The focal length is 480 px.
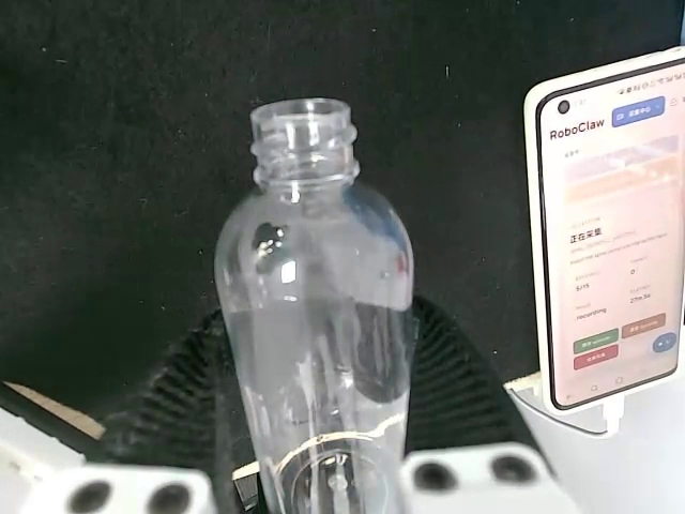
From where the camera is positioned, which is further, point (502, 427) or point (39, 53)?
point (39, 53)

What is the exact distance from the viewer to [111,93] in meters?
0.16

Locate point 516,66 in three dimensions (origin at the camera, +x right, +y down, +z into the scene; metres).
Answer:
(0.068, -0.070, 0.184)

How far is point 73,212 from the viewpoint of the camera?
17.3 cm

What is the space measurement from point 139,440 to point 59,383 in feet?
0.44

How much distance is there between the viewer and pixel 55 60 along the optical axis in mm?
156

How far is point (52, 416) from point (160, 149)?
0.386 ft

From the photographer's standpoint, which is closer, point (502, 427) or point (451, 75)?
point (502, 427)

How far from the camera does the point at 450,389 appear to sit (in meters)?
0.10

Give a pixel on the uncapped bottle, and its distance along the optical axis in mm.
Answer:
(317, 277), 108 mm

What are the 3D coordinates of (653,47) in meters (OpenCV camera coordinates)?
(0.124, -0.080, 0.190)

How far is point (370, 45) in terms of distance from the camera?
172 millimetres

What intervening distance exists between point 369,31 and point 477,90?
0.154 ft

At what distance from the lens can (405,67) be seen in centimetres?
17.7

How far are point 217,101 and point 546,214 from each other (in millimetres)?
139

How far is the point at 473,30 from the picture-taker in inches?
6.94

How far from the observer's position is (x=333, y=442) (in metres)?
0.12
